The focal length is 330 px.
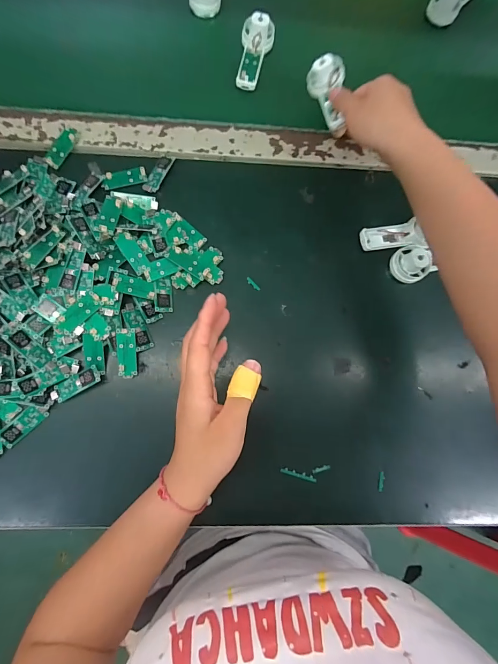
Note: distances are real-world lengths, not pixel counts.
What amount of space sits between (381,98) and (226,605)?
0.441m

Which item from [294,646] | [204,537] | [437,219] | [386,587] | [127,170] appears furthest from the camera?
[204,537]

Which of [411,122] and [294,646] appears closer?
[294,646]

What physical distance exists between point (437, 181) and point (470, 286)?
9.7 cm

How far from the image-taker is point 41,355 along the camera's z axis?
0.995 ft

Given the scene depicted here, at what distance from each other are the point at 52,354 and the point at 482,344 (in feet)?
1.275

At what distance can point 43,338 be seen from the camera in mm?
311

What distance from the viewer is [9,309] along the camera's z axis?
0.302m

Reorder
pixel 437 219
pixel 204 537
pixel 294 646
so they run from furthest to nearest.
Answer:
pixel 204 537, pixel 437 219, pixel 294 646

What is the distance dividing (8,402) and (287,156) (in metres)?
0.406

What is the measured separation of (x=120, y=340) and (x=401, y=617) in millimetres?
303

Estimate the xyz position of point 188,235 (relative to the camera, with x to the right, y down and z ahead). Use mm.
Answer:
(-69, -107, 361)

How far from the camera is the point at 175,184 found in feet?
1.195

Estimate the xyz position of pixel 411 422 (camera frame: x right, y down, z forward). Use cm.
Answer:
(19.3, 10.8, 40.5)

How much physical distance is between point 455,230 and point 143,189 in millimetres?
313

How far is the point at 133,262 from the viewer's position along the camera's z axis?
0.348m

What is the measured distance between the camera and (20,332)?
0.975 feet

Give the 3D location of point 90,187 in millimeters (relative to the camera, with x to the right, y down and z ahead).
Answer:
(-177, -160, 353)

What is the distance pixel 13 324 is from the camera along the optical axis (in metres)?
0.299

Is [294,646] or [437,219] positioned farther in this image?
[437,219]

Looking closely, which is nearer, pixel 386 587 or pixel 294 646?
pixel 294 646

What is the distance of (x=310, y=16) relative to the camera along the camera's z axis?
469mm

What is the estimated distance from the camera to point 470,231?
11.45 inches
